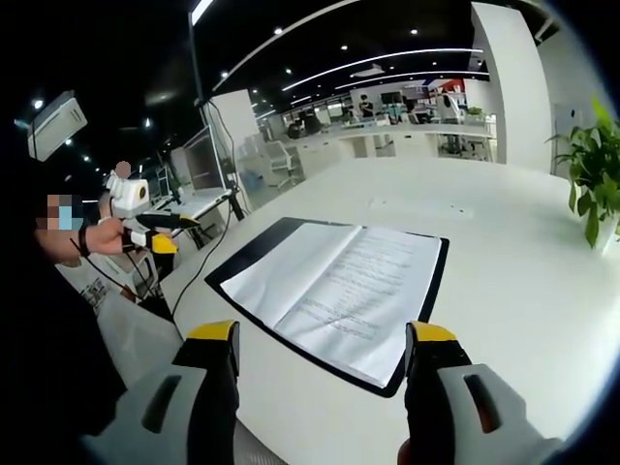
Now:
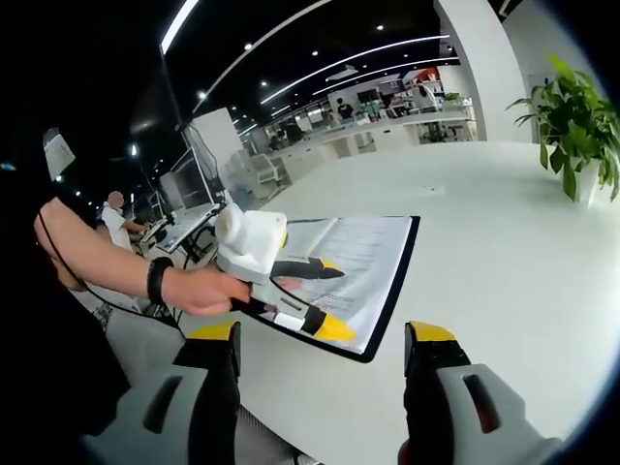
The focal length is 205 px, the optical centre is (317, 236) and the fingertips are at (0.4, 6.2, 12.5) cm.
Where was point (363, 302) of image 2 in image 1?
[389, 331]
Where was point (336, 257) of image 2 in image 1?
[360, 273]
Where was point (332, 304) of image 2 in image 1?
[355, 329]
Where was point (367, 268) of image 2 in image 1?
[394, 292]
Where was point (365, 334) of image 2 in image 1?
[389, 368]
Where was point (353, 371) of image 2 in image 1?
[367, 399]
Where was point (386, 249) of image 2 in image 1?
[414, 272]
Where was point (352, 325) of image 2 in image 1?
[376, 356]
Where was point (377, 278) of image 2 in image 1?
[405, 305]
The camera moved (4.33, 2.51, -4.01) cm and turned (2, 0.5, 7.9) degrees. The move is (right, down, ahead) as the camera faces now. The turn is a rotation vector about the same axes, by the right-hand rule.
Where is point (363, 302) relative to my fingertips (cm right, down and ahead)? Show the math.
Match in image 1: (389, 331)
Lens distortion: too large to triangulate
Depth ≈ 26.6 cm
Right of the camera ≈ 6.3 cm
Down from the camera ≈ 9.1 cm
Offset = (right, down, depth) − fingertips = (6.3, 9.1, 26.6) − (0.4, 6.2, 12.5) = (5.9, 2.9, 14.1) cm
Between the fingers? no
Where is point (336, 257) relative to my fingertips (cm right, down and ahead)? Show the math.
Match in image 1: (360, 273)
Lens distortion: small
Without the rotation = (360, 273) rotated by (-2, -0.5, -7.9) degrees = (364, 274)
Parallax in x = 364 − 336 = 28 px
Pixels from centre = 364 − 317 = 47 px
Depth = (focal length × move right − pixels from centre × move ahead) / parallax = (205 × 4.33 − 47 × (-4.01)) / 28 = (887.65 − (-188.47)) / 28 = 1076.12 / 28 = 38.4 cm
Right of the camera = (x − centre x) × depth / focal length = (336 − 317) × 38.4 / 205 = 3.6 cm
Down from the camera = (y − centre y) × depth / focal length = (257 − 236) × 38.4 / 205 = 3.9 cm
Offset = (right, down, depth) − fingertips = (3.6, 3.9, 38.4) − (0.4, 6.2, 12.5) = (3.2, -2.3, 25.9) cm
Between the fingers? no
